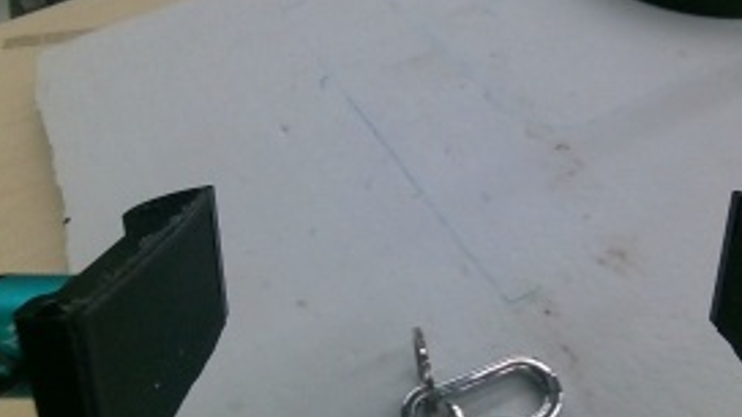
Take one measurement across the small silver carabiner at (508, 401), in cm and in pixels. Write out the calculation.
Physical span: about 4.3 cm
Endpoints: (419, 386), (559, 410)
Span in the image = sqrt((559 - 419)^2 + (410 - 386)^2) = 142 px
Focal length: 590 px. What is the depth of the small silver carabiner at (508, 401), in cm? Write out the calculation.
Distance from the camera = focal length * physical span / span in the image = 590 * 4.3 / 142 = 17.9 cm
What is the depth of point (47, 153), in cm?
28.6
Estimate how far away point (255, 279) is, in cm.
21.8
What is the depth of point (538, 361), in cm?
18.8
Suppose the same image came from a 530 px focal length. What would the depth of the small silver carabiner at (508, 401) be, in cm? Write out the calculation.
Distance from the camera = focal length * physical span / span in the image = 530 * 4.3 / 142 = 16.0 cm
